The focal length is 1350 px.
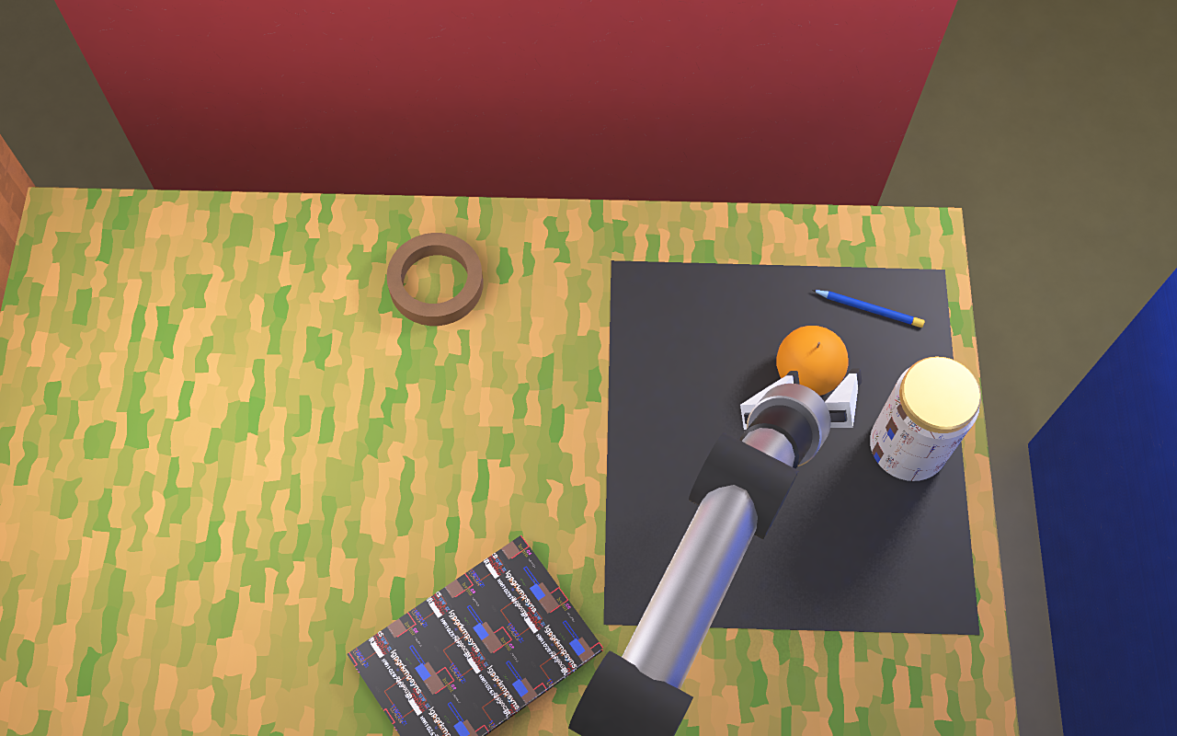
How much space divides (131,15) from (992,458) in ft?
5.040

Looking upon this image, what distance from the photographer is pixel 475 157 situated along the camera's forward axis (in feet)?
6.681

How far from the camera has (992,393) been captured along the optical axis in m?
2.372

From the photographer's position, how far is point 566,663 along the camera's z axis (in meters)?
1.367

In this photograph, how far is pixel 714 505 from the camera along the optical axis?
3.534 ft

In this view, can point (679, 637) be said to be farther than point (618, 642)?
No

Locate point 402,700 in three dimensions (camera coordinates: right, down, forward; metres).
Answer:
(-0.186, 0.332, 1.350)

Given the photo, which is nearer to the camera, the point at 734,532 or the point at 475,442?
the point at 734,532

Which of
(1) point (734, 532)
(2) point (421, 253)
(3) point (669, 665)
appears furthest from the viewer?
(2) point (421, 253)

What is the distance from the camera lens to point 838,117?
6.309 ft

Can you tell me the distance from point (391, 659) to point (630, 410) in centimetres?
37.3

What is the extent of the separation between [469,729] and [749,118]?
990 mm

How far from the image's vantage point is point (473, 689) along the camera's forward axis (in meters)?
1.355

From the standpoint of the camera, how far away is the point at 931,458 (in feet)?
4.591

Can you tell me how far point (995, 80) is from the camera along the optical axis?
264.9cm

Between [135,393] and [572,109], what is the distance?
0.749 meters

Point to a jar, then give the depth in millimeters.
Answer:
[925,418], 1336 millimeters

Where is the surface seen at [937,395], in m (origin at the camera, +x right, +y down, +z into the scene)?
(0.348, 0.027, 1.347)
